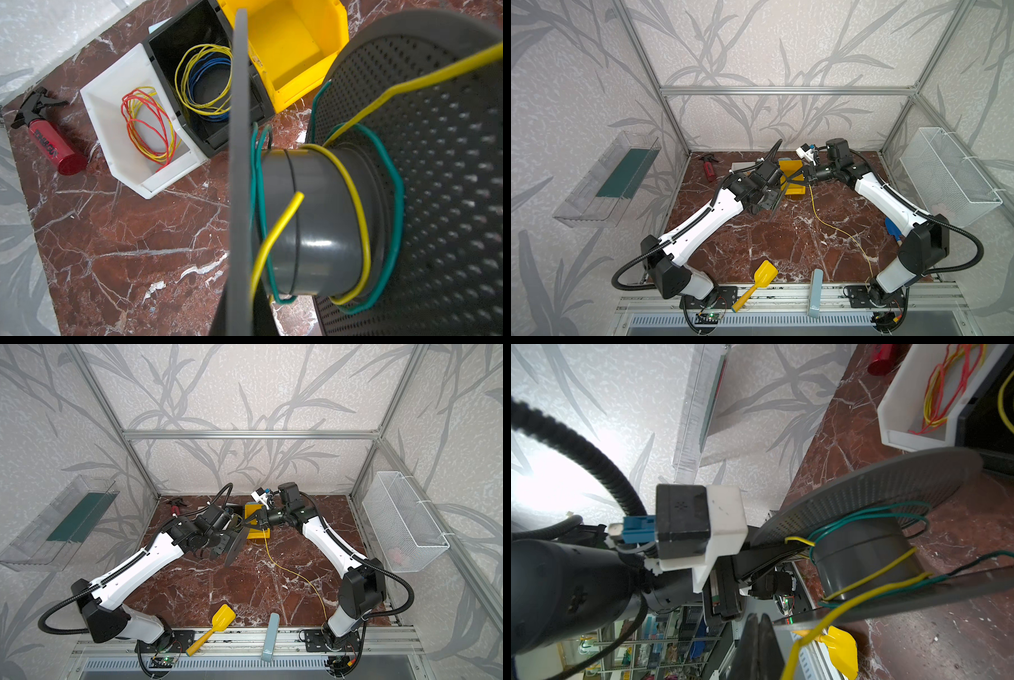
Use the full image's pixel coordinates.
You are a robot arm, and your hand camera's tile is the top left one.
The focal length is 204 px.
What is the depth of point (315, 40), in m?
0.322
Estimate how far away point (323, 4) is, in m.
0.261
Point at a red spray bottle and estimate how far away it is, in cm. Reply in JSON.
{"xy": [53, 144], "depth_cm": 36.3}
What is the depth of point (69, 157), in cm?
36.1
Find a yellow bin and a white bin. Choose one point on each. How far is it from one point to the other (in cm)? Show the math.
Yellow bin: pixel (289, 47), depth: about 33.2 cm
White bin: pixel (103, 96), depth: about 32.7 cm
Difference in the image plane: about 30.9 cm
Depth difference = 33.2 - 32.7 = 0.5 cm
Total distance = sqrt(difference in the image plane^2 + depth difference^2) = sqrt(30.9^2 + 0.5^2) = 30.9 cm
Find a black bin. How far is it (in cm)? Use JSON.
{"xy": [176, 31], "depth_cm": 30.4}
